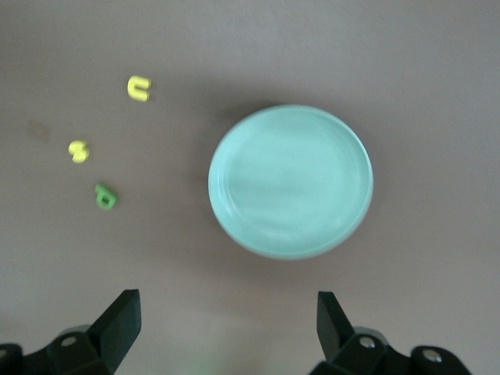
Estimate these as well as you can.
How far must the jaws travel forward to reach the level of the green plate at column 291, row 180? Roughly 22.8 centimeters.
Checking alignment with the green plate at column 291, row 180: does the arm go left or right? For the green plate at column 291, row 180, it's right.
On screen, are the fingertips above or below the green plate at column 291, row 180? The fingertips appear below the green plate at column 291, row 180 in the frame.
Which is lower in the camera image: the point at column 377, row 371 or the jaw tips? The point at column 377, row 371 is lower in the camera image.
